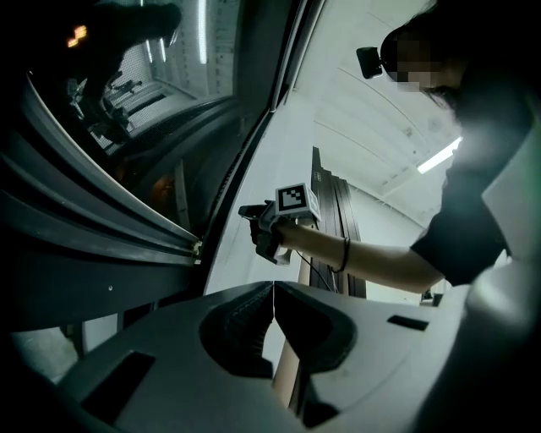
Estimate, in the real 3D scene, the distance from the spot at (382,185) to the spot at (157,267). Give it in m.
3.201
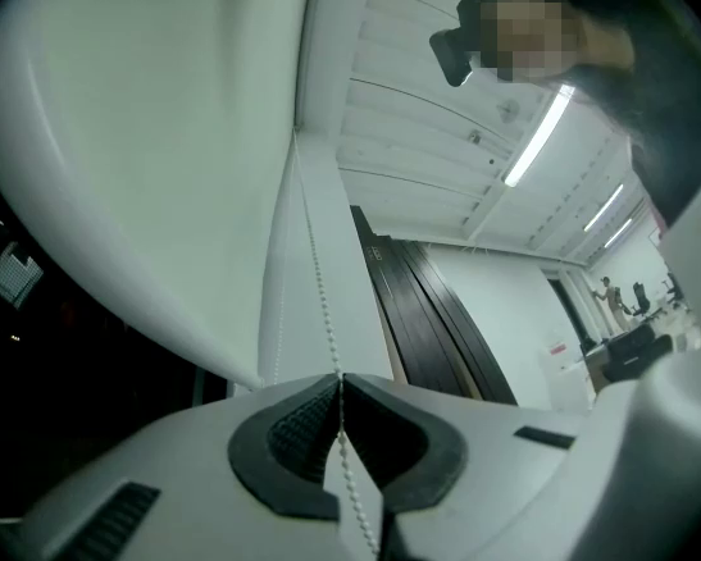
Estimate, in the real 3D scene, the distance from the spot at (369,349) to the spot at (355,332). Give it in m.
0.038
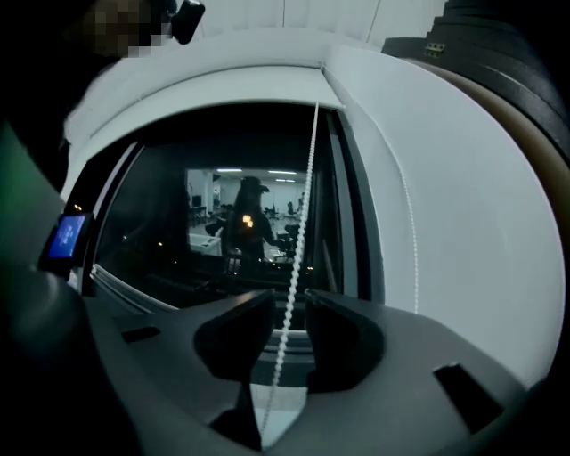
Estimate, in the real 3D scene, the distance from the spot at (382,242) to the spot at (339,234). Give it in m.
0.087
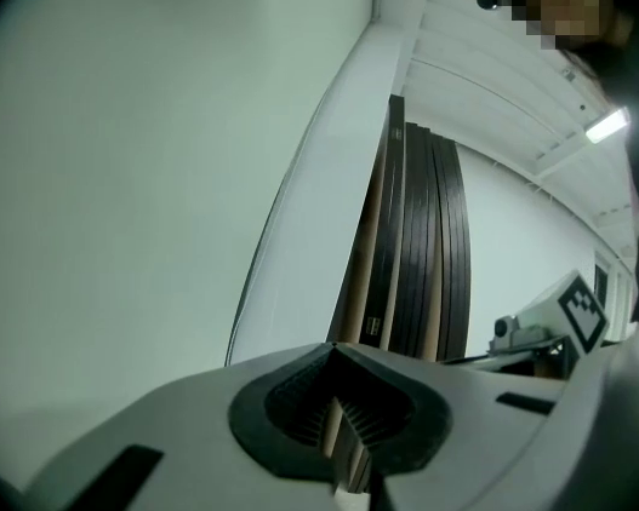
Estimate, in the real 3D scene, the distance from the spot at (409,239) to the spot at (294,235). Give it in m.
0.436
